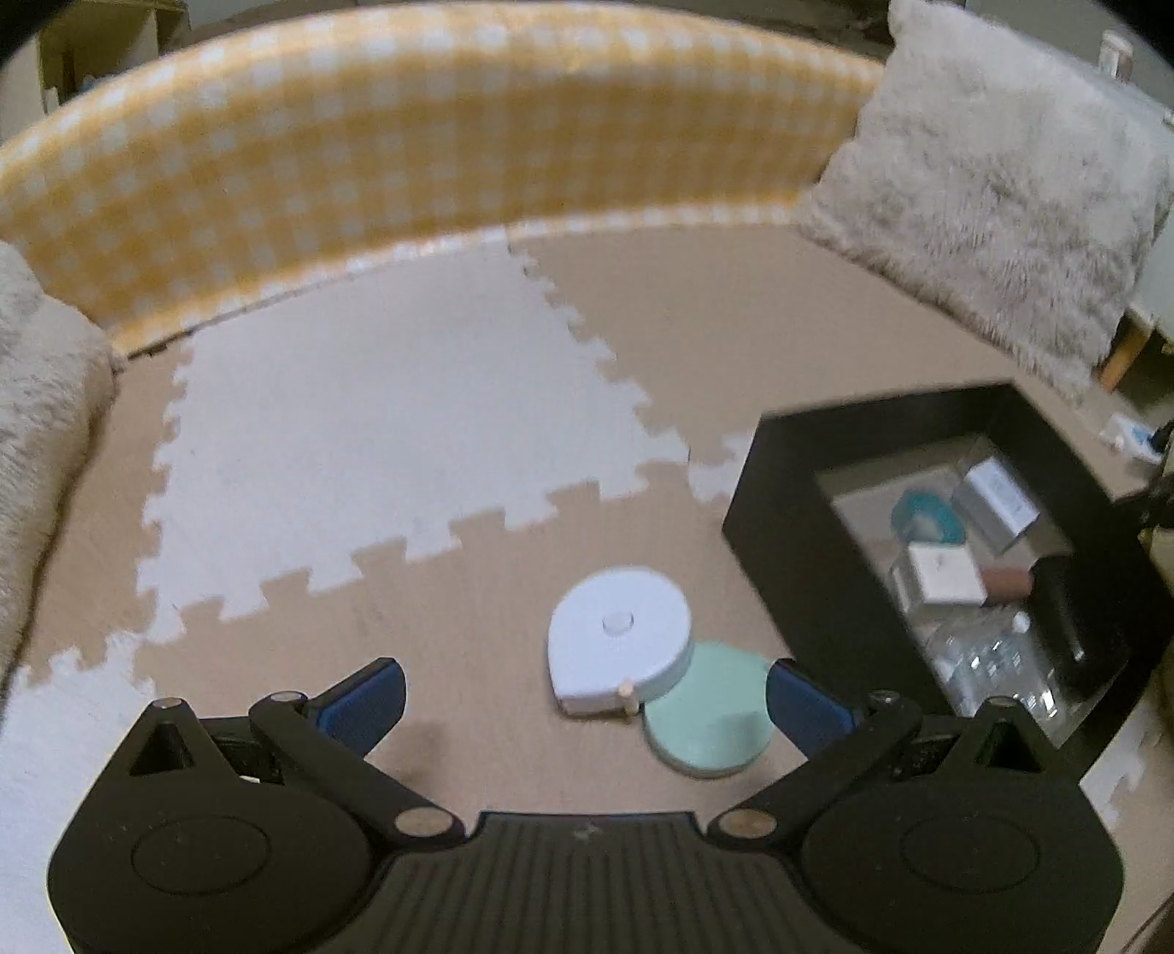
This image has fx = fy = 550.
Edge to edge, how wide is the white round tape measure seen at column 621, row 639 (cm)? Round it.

5

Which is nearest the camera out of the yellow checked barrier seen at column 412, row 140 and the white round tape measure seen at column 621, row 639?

white round tape measure

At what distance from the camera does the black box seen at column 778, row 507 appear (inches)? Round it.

8

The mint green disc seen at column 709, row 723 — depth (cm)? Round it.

18

